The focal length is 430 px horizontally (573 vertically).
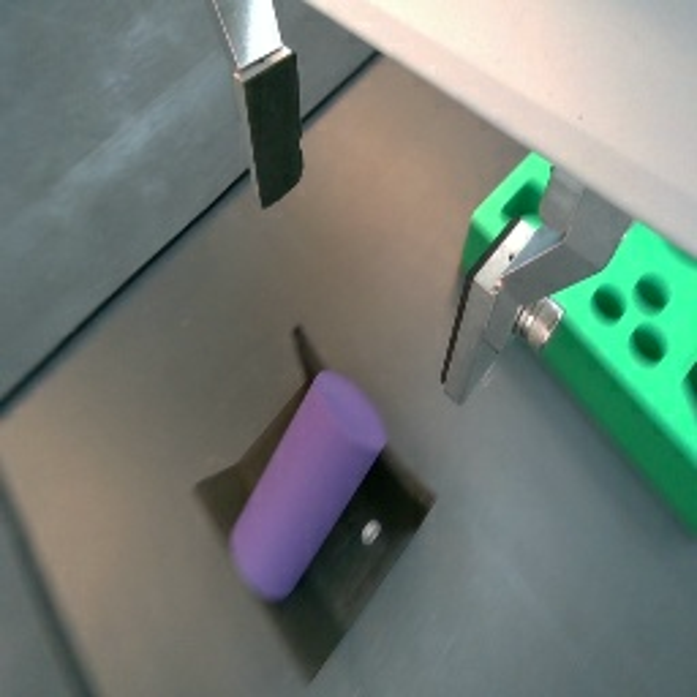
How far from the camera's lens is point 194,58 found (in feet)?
1.253

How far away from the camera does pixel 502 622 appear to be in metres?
0.283

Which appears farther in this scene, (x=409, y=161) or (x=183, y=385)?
(x=409, y=161)

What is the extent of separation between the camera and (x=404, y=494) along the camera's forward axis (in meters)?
0.268

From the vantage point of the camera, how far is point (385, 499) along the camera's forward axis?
1.002 feet

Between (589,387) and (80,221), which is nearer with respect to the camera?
(589,387)

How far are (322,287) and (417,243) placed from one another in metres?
0.091

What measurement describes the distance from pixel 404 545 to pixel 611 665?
0.142 metres

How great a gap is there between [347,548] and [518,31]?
0.270m

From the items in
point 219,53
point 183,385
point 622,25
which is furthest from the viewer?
point 219,53

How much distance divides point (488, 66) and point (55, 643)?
36.4 cm

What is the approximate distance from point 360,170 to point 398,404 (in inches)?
7.18

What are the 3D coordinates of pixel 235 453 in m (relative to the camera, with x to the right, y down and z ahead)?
(-0.082, 0.061, 0.330)

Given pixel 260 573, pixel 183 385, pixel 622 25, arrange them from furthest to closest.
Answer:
pixel 183 385 > pixel 260 573 > pixel 622 25

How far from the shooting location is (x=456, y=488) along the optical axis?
313 mm

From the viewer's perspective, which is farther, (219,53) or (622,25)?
(219,53)

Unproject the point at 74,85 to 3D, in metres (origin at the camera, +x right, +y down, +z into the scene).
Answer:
(-0.219, -0.162, 0.346)

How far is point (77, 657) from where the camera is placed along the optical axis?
29.0 cm

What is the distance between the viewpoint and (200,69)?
1.263ft

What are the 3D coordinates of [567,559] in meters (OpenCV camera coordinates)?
(0.158, 0.110, 0.293)

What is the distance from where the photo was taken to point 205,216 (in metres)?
0.405

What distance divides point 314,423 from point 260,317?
0.154m

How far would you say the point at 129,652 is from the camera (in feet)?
0.951
